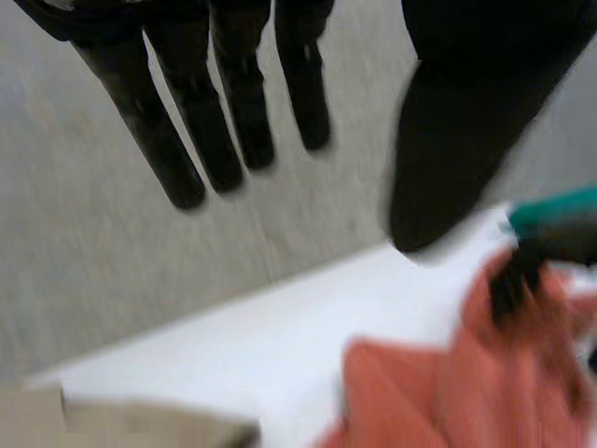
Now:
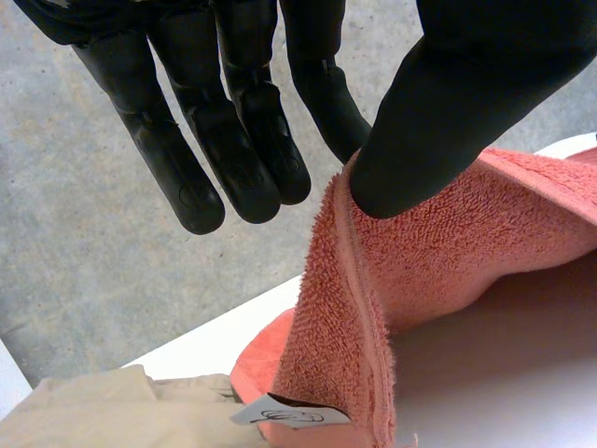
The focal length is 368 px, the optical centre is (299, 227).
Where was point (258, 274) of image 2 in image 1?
[194, 296]
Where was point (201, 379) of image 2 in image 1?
[111, 402]
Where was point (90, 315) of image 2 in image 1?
[23, 318]
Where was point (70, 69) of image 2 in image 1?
[35, 85]
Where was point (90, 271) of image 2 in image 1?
[29, 276]
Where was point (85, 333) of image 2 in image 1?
[15, 335]
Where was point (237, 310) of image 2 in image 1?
[168, 328]
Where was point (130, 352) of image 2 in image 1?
[58, 356]
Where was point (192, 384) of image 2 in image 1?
[102, 406]
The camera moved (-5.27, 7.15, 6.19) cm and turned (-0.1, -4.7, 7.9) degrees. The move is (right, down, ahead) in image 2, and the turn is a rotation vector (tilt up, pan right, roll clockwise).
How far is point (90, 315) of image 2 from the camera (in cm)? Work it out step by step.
Match in image 1: (23, 318)
Lens distortion: small
Corrected for the turn = (23, 318) rotated by (0.1, 4.7, -7.9) degrees = (81, 346)
Parallax in y = 346 - 315 = 31 px
Pixels from centre = 346 - 227 = 119 px
Depth = (focal length · move down - pixels from centre · move ahead) / parallax = (368 · 7.15 - 119 · 6.19) / 31 = (2631.2 - 736.61) / 31 = 1894.59 / 31 = 61.1 cm
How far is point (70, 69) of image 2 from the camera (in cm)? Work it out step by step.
Match in image 1: (35, 85)
Lens distortion: small
Corrected for the turn = (35, 85) rotated by (0.1, 4.7, -7.9) degrees = (62, 126)
Parallax in y = 126 - 69 = 57 px
Pixels from centre = 126 - 227 = -101 px
Depth = (focal length · move down - pixels from centre · move ahead) / parallax = (368 · 7.15 - (-101) · 6.19) / 57 = (2631.2 - (-625.19)) / 57 = 3256.39 / 57 = 57.1 cm
